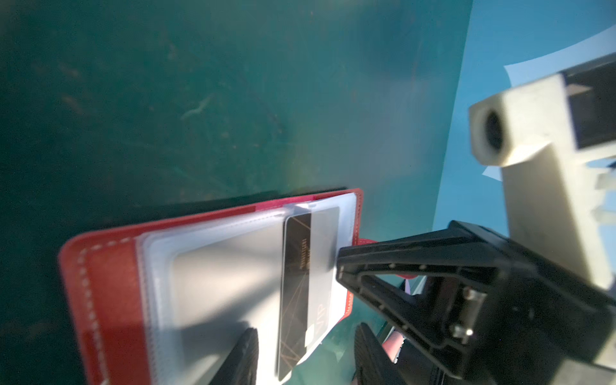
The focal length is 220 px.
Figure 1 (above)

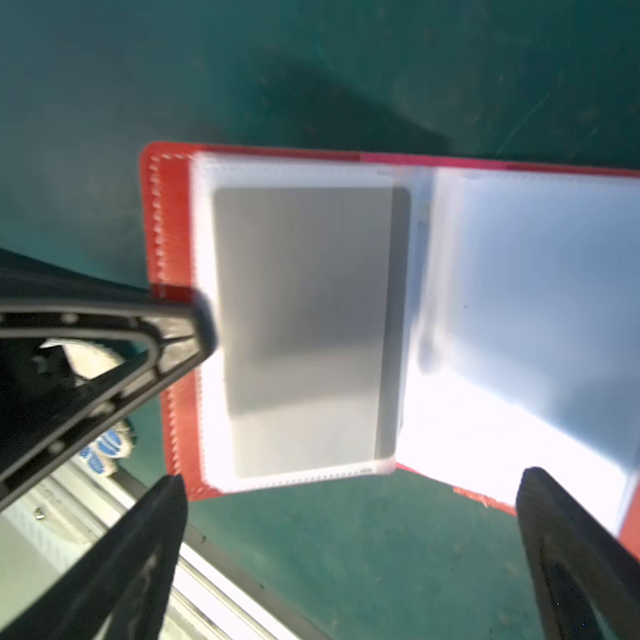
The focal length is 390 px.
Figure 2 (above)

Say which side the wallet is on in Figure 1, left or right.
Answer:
Left
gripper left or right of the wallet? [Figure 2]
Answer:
Left
